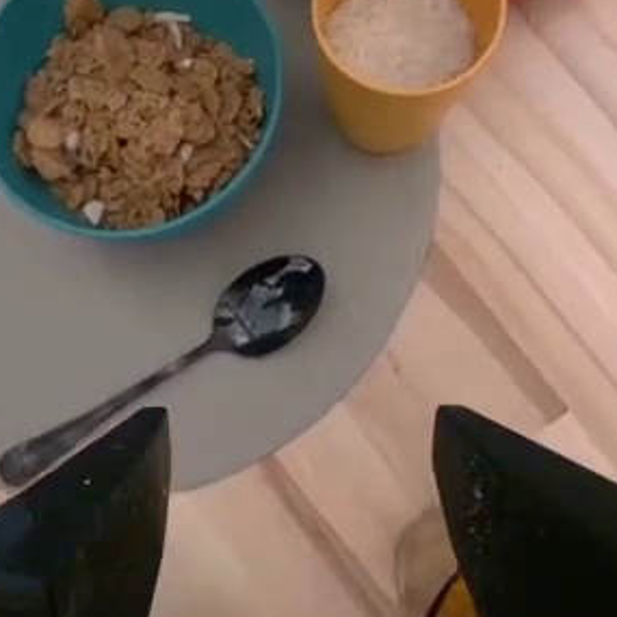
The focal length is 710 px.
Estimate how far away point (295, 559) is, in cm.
36.4
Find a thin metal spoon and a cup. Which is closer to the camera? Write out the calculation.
Thin metal spoon: pixel (271, 299), depth: about 35.3 cm
Cup: pixel (390, 115), depth: about 32.0 cm
Comparison: 32.0 < 35.3
Closer: cup
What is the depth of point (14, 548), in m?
0.062
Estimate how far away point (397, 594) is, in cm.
35.7
